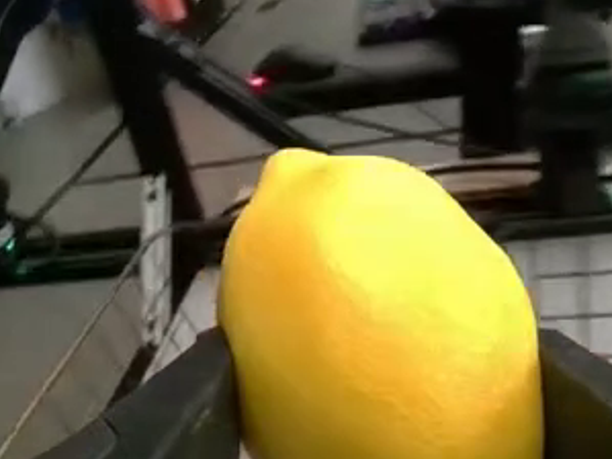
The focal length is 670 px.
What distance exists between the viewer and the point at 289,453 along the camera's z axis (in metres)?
0.09

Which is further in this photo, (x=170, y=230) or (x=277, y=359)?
(x=170, y=230)

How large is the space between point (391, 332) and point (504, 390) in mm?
17

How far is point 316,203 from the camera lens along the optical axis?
0.10 meters

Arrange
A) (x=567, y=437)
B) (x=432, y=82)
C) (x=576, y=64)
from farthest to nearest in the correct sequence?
(x=432, y=82) > (x=576, y=64) > (x=567, y=437)

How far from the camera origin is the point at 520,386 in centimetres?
9.0

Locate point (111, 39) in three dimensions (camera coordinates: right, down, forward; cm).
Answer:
(-16.5, -16.0, 57.4)

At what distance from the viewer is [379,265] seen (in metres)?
0.09

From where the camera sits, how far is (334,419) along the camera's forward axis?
0.289 feet

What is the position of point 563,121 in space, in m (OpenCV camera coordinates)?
(0.214, -0.089, 0.551)

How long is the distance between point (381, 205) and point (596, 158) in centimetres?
51.9

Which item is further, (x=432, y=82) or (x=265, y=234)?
(x=432, y=82)

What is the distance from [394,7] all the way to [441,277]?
1.35 m

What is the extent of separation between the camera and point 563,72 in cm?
55.2

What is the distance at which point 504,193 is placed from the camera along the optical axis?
2.322ft

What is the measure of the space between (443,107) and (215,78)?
0.64 meters

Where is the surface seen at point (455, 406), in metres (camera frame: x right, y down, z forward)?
(0.020, 0.023, 0.086)

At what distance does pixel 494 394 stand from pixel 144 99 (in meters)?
0.56

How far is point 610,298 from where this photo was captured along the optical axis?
1.819ft

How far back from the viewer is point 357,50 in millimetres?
1260

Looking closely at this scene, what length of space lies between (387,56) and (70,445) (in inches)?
46.81

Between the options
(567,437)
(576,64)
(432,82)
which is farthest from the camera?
(432,82)

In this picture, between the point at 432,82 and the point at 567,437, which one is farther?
the point at 432,82
